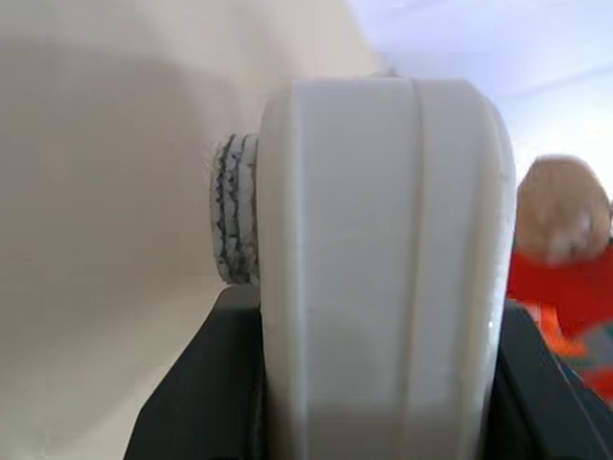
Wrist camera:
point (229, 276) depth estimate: 7.9 cm
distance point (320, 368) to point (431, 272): 1.6 cm
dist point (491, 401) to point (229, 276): 3.9 cm
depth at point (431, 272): 6.0 cm
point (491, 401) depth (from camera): 6.4 cm
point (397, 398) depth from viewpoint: 6.1 cm
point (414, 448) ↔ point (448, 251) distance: 2.3 cm
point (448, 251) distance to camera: 6.0 cm
